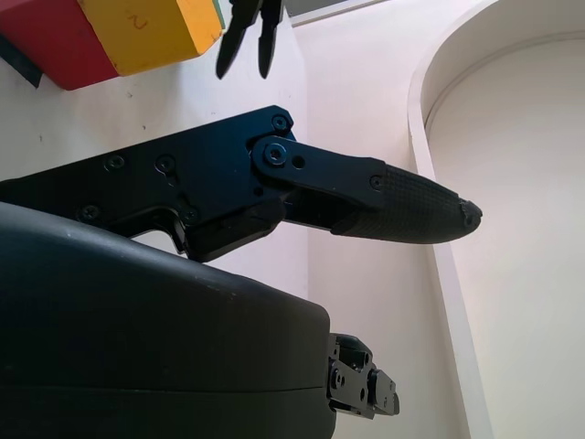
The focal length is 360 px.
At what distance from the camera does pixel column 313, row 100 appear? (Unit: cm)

104.2cm

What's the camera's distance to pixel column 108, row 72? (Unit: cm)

20.1cm

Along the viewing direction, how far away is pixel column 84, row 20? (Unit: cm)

17.5cm

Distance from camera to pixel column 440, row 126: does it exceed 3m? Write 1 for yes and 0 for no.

0

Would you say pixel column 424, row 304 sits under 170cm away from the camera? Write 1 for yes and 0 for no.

1

